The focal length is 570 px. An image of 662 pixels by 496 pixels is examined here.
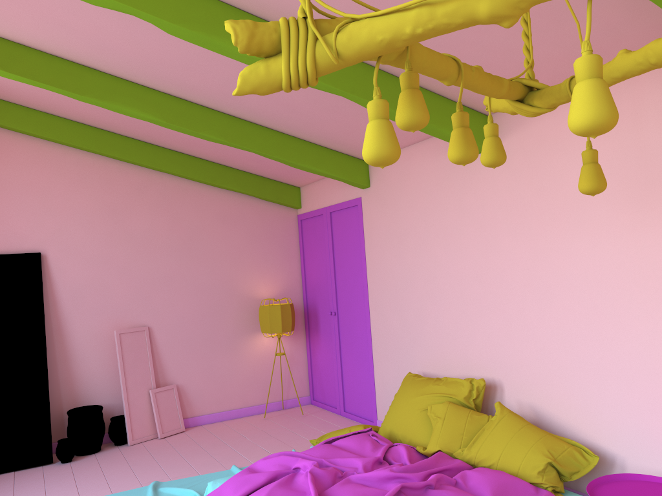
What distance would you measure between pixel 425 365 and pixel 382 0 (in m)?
3.40

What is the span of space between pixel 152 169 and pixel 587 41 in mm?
6343

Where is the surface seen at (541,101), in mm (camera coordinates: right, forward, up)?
(853, 2323, 620)

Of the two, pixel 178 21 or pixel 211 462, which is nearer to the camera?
pixel 178 21

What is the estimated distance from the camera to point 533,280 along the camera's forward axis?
4283mm

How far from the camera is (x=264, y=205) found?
7619 mm

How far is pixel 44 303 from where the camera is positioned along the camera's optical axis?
632 centimetres

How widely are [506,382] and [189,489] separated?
8.96 feet

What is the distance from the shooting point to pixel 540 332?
4247 mm

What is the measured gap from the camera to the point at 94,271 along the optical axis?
6581 mm

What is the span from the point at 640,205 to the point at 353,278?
3.57 meters

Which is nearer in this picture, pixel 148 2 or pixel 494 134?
pixel 494 134

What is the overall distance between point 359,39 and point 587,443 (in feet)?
11.6

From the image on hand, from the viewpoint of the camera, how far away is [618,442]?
373 cm

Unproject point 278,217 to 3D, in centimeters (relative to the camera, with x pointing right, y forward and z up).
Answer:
(-71, 771, 49)

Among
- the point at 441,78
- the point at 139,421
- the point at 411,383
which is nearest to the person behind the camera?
the point at 441,78

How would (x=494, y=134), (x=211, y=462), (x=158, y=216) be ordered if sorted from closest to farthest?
(x=494, y=134) → (x=211, y=462) → (x=158, y=216)

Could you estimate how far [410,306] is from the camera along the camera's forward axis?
5.67 meters

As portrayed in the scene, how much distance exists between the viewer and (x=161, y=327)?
6.90 meters

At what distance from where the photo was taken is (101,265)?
662 cm

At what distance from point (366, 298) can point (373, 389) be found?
1015 millimetres

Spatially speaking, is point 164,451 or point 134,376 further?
point 134,376

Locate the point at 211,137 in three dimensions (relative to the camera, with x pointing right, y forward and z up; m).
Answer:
(-1.13, 5.41, 1.11)
